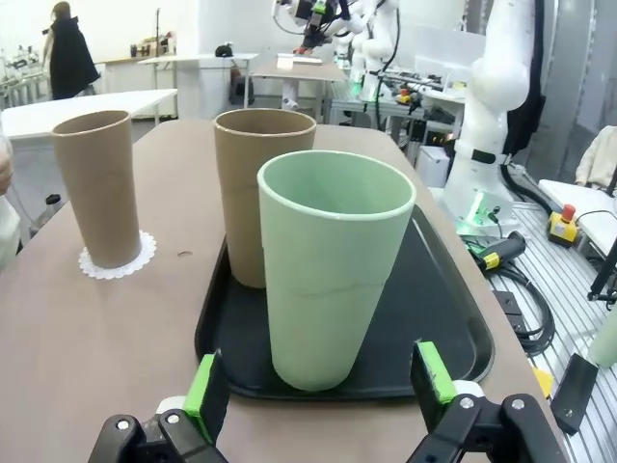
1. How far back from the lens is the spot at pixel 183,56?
Depth: 3.00 metres.
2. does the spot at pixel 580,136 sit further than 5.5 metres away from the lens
No
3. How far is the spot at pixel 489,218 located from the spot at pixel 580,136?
Around 3.17 metres.
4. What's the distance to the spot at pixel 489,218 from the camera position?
I'd estimate 0.74 metres.
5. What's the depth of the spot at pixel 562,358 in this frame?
About 0.44 metres.
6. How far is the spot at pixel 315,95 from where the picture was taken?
Approximately 2.70 metres.
